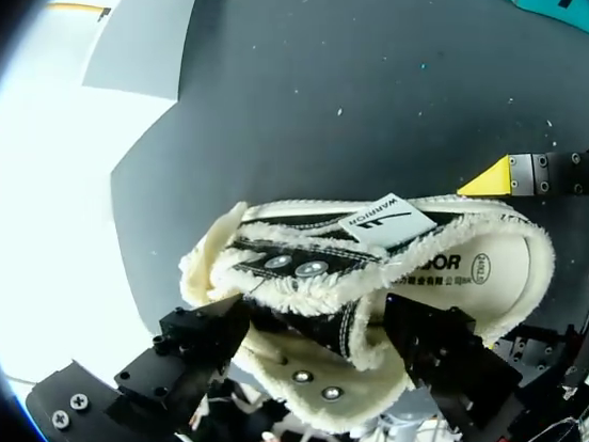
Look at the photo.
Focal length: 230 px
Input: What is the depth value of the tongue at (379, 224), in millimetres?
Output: roughly 96 millimetres
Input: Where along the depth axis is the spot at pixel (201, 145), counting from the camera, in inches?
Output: roughly 9 inches
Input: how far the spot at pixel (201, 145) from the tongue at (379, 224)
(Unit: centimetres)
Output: roughly 20 centimetres
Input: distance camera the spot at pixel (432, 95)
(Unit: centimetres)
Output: roughly 11 centimetres
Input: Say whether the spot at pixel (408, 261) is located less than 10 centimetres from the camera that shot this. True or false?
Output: true
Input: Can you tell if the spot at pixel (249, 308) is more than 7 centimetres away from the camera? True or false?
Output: true
